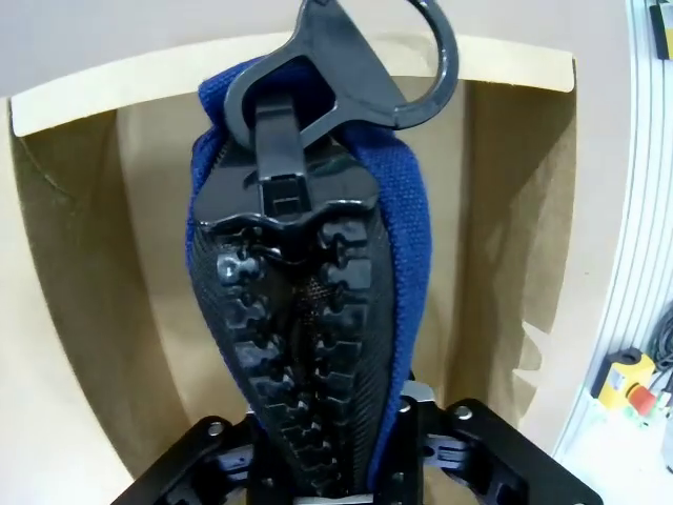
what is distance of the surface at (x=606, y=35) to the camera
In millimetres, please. Approx. 170 mm
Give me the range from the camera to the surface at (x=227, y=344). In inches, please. Approx. 2.6 in
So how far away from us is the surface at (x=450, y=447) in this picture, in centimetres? Approx. 9.7 cm
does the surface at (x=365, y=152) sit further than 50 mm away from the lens Yes
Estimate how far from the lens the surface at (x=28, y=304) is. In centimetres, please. Approx. 10.1 cm
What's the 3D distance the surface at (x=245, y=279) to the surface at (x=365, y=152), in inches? Approx. 1.4 in
